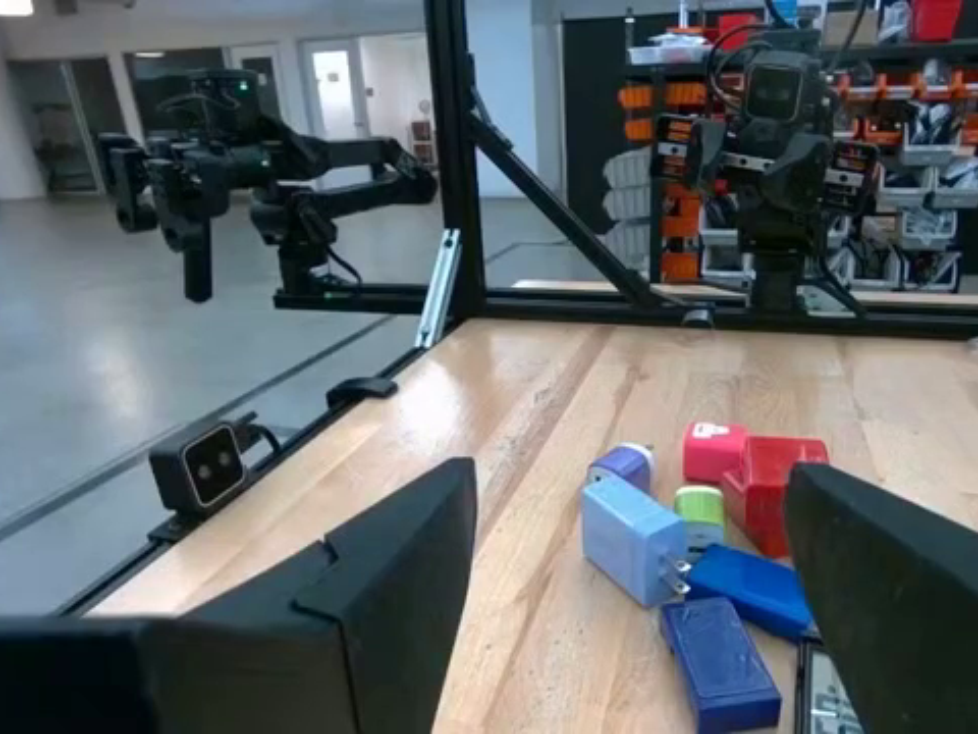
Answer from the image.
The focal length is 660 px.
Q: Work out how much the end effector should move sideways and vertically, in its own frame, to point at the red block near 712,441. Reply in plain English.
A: Go 87 millimeters to the right and 141 millimeters down.
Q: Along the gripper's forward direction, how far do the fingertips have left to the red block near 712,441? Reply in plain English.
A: About 294 millimeters.
